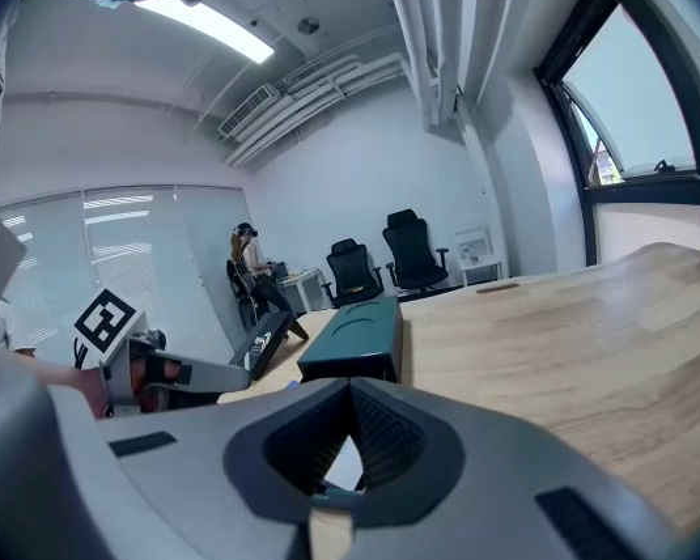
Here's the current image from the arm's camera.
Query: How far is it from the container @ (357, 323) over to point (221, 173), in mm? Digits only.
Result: 3372
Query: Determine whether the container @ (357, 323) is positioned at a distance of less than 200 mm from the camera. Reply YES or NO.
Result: NO.
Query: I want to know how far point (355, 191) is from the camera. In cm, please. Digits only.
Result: 242.3
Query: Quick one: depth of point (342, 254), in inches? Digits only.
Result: 96.8
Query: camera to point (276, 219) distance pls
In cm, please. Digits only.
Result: 294.4
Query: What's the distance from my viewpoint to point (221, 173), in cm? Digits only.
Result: 250.6
